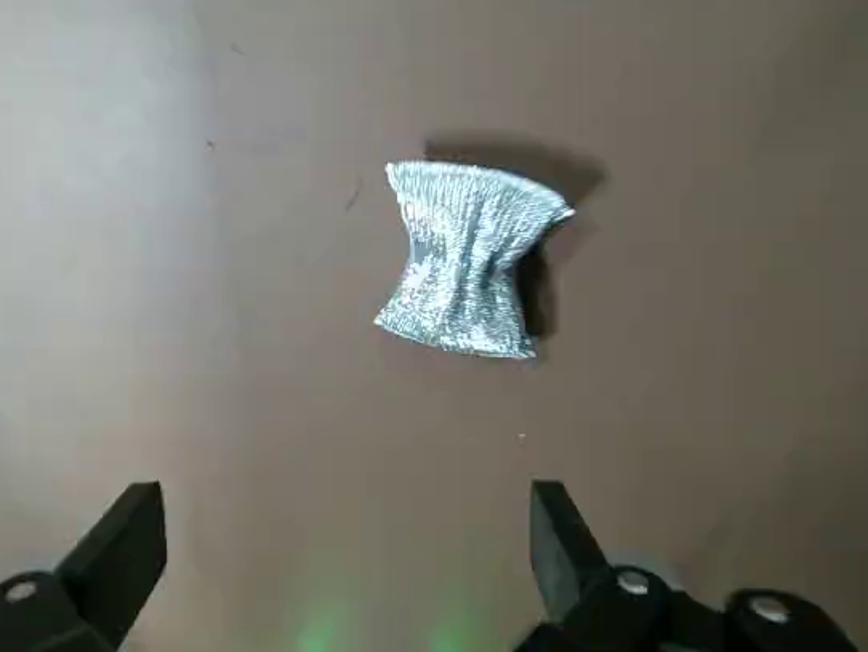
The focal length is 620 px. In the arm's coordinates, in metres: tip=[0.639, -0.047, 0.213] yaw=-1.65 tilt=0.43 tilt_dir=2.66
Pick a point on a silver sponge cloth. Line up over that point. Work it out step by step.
Silver sponge cloth: pixel (471, 218)
Spot straight below the gripper: (437, 193)
Error right in the picture ~ 0.019 m
Error up in the picture ~ -0.012 m
Picture right, in the arm's axes = (cos(yaw), sin(yaw)) = (cos(-1.65), sin(-1.65)) = (-0.079, -0.997)
Picture up, in the arm's axes = (-sin(yaw), cos(yaw)) = (0.997, -0.079)
Move = error right * picture right + error up * picture up = 0.019 * (-0.079, -0.997) + (-0.012) * (0.997, -0.079) = (-0.013, -0.018) m
Target = tip + move = (0.639, -0.047) + (-0.013, -0.018) = (0.626, -0.065) m
Length of the move = sqrt((-0.013)**2 + (-0.018)**2) = 0.022 m
Lined up before moving (within 0.02 m)? 0.022 >= 0.02, so no
